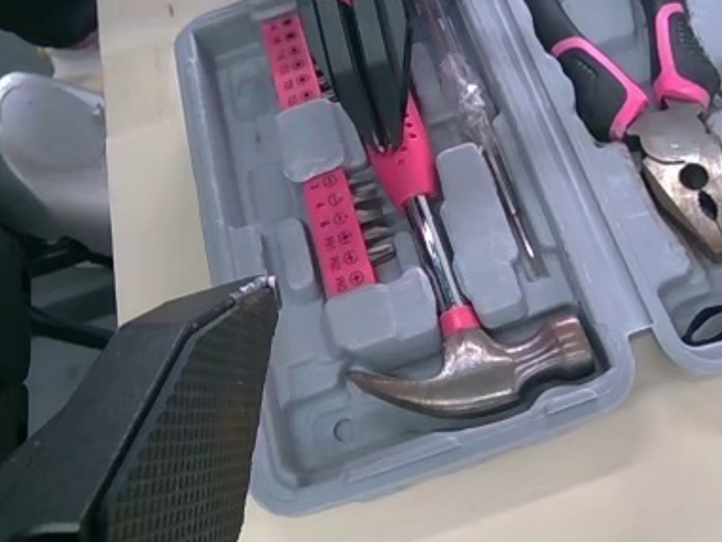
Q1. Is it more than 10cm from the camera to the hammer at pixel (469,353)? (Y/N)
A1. Y

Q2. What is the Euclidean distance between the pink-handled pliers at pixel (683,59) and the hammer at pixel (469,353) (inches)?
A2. 4.8in

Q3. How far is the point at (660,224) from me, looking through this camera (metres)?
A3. 0.222m

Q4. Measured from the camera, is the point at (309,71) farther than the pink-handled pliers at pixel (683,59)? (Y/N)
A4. Y

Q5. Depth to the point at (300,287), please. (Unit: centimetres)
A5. 24.8cm

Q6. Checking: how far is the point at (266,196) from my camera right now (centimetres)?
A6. 27.4cm

